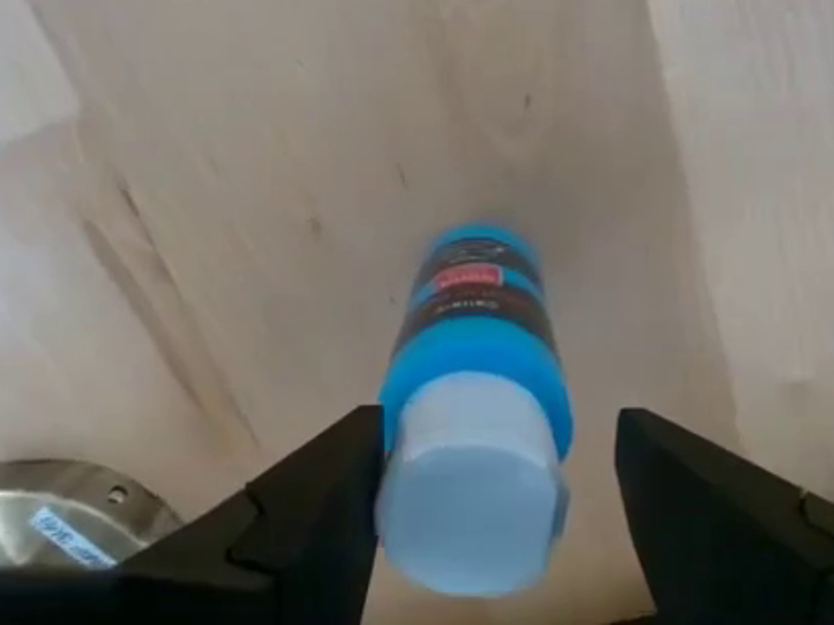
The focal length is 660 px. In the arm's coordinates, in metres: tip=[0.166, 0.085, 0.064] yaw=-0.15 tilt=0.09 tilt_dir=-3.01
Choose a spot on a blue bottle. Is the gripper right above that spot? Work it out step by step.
Blue bottle: pixel (474, 359)
Going straight down, the gripper lands at: (510, 435)
Offset right in the picture ≈ -0.006 m
Offset up in the picture ≈ 0.012 m
Picture right, in the arm's axes = (cos(yaw), sin(yaw)) = (cos(-0.15), sin(-0.15)) = (0.989, -0.149)
Picture up, in the arm's axes = (-sin(yaw), cos(yaw)) = (0.149, 0.989)
Move = offset right × picture right + offset up × picture up = -0.006 × (0.989, -0.149) + 0.012 × (0.149, 0.989) = (-0.004, 0.013) m
Target = tip + move = (0.166, 0.085) + (-0.004, 0.013) = (0.162, 0.098) m
Length of the move = √((-0.004)² + 0.013²) = 0.014 m
Lined up (within 0.02 m)? 0.014 < 0.02, so yes
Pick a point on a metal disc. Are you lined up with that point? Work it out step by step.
Metal disc: pixel (31, 522)
Going straight down, the gripper lands at: (510, 435)
Offset right in the picture ≈ -0.148 m
Offset up in the picture ≈ -0.079 m
Picture right, in the arm's axes = (cos(yaw), sin(yaw)) = (cos(-0.15), sin(-0.15)) = (0.989, -0.149)
Picture up, in the arm's axes = (-sin(yaw), cos(yaw)) = (0.149, 0.989)
Move = offset right × picture right + offset up × picture up = -0.148 × (0.989, -0.149) + (-0.079) × (0.149, 0.989) = (-0.158, -0.056) m
Target = tip + move = (0.166, 0.085) + (-0.158, -0.056) = (0.008, 0.029) m
Length of the move = √((-0.158)² + (-0.056)²) = 0.168 m
Lined up (within 0.02 m)? 0.168 ≥ 0.02, so no
